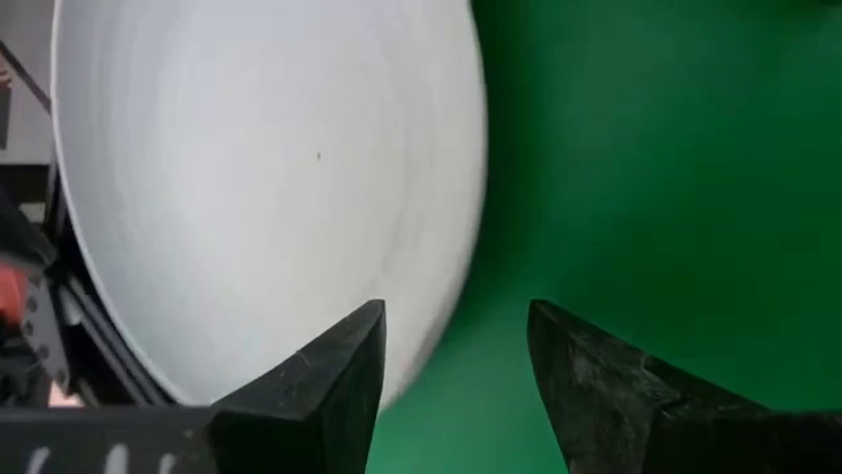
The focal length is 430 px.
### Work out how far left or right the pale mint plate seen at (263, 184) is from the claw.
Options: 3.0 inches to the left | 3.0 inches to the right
3.0 inches to the left

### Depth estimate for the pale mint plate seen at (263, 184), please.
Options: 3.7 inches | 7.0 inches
7.0 inches

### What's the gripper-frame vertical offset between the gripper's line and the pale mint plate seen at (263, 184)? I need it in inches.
0.7 inches up

